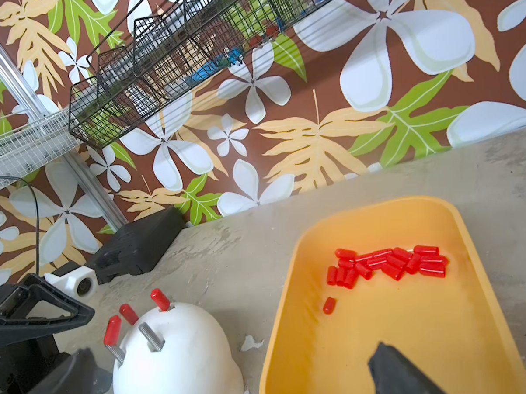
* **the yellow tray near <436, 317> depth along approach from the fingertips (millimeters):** 133
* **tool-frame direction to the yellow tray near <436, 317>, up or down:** down
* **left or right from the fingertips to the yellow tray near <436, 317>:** right
